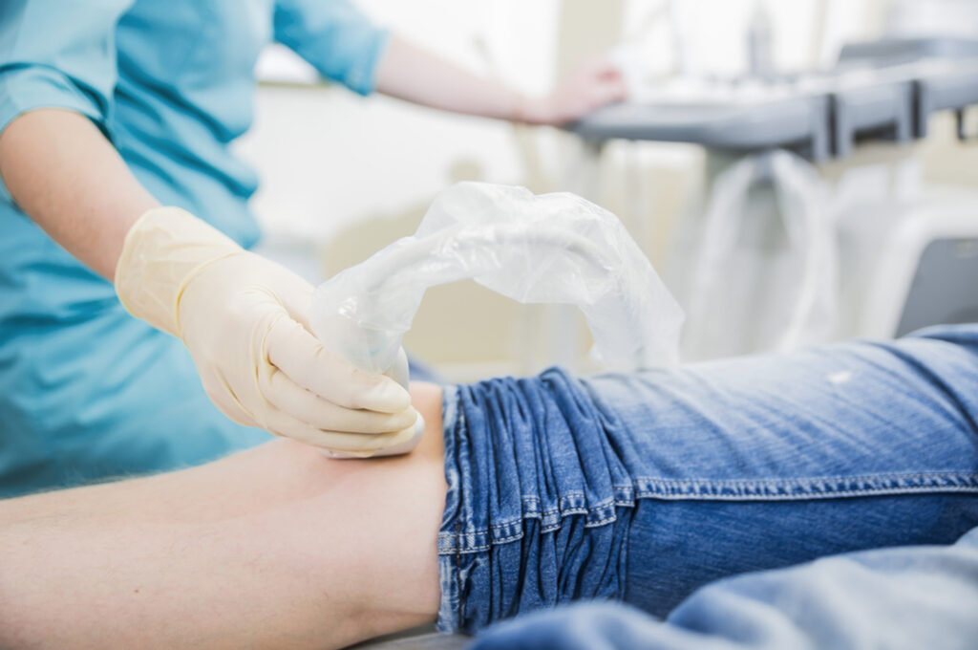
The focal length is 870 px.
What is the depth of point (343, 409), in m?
0.491
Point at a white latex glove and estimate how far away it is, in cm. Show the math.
Pixel: (256, 336)
Edges: (127, 234), (392, 445)
Span in pixels = √((392 − 127)² + (445 − 234)²) = 339 px
True span ≈ 20.2 cm
Depth = focal length × true span / span in pixels = 870 × 20.2 / 339 = 51.8 cm
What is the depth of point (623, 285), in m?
0.493
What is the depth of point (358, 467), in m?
0.538
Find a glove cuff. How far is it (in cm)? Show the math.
Pixel: (165, 262)
Edges: (131, 314), (197, 217)
Span in pixels = √((197 − 131)² + (314 − 217)²) = 117 px
True span ≈ 7.5 cm
Depth = focal length × true span / span in pixels = 870 × 7.5 / 117 = 55.8 cm
